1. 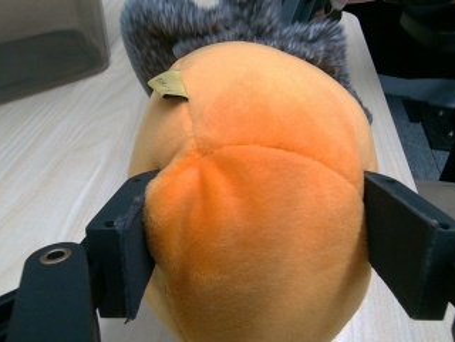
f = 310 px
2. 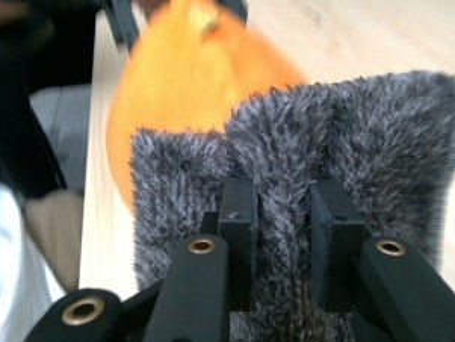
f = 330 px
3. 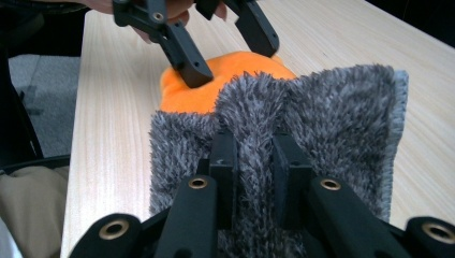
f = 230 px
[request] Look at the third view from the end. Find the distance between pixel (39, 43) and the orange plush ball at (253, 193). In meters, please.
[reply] 0.269
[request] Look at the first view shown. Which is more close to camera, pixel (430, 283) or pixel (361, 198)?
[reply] pixel (430, 283)
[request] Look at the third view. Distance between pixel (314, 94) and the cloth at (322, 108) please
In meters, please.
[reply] 0.006
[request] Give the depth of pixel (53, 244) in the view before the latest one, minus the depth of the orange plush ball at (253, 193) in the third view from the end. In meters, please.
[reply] 0.242
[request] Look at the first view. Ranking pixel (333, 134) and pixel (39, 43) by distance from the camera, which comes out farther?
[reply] pixel (39, 43)
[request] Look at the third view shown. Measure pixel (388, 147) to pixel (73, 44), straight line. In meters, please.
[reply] 1.329
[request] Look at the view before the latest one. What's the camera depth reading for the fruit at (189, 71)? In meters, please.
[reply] 0.133
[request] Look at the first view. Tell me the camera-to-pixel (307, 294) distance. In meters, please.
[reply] 0.078
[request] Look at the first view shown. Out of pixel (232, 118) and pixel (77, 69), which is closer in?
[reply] pixel (232, 118)
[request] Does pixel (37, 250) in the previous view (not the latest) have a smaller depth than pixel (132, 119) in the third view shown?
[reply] nope
